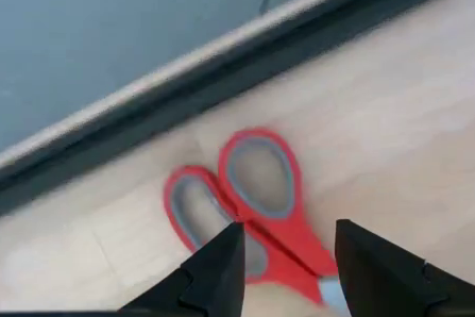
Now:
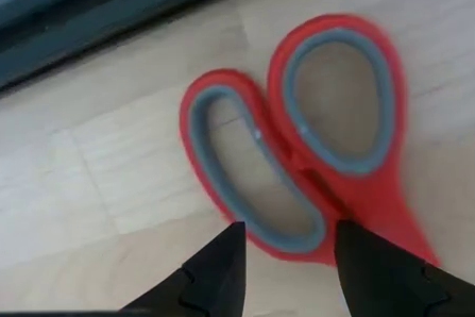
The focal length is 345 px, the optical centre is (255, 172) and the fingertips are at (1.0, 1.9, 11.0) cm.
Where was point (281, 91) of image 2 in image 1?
[226, 173]
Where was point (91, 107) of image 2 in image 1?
[99, 200]
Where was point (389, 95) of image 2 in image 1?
[288, 172]
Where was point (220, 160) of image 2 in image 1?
[192, 223]
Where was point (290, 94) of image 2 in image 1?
[232, 175]
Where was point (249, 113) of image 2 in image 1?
[208, 189]
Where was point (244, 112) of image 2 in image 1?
[205, 189]
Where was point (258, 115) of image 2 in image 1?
[214, 190]
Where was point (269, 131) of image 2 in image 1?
[222, 199]
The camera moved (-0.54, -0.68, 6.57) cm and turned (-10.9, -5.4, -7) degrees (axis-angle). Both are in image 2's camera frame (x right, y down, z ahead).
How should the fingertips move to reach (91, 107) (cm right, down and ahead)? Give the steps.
In image 1: (99, 200)
Lens distortion: small
With the camera's turn undone = (99, 200) rotated by (10.9, 5.4, 7) degrees = (137, 118)
Disparity in x = 137 - 91 = 46 px
Pixels from centre = 137 - 255 = -118 px
Depth = (focal length × move right - pixels from centre × move ahead) / disparity = (345 × (-0.54) - (-118) × 6.57) / 46 = (-186.3 - (-775.26)) / 46 = 588.96 / 46 = 12.8 cm
Right of the camera = (x - centre x) × depth / focal length = (91 - 255) × 12.8 / 345 = -6.1 cm
Down from the camera = (y - centre y) × depth / focal length = (107 - 172) × 12.8 / 345 = -2.4 cm
Offset = (right, down, depth) - fingertips = (-6.1, -2.4, 12.8) - (1.0, 1.9, 11.0) = (-7.1, -4.3, 1.8) cm
Would closing now pinch that exact spot? no
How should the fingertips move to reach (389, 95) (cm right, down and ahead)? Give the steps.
In image 1: (288, 172)
Lens distortion: small
With the camera's turn undone = (288, 172) rotated by (10.9, 5.4, 7) degrees = (326, 111)
Disparity in x = 326 - 389 = -63 px
Pixels from centre = 326 - 255 = 71 px
Depth = (focal length × move right - pixels from centre × move ahead) / disparity = (345 × (-0.54) - 71 × 6.57) / (-63) = (-186.3 - 466.47) / (-63) = -652.77 / (-63) = 10.4 cm
Right of the camera = (x - centre x) × depth / focal length = (389 - 255) × 10.4 / 345 = 4.0 cm
Down from the camera = (y - centre y) × depth / focal length = (95 - 172) × 10.4 / 345 = -2.3 cm
Offset = (right, down, depth) - fingertips = (4.0, -2.3, 10.4) - (1.0, 1.9, 11.0) = (3.0, -4.2, -0.6) cm
Would closing now pinch that exact spot? no
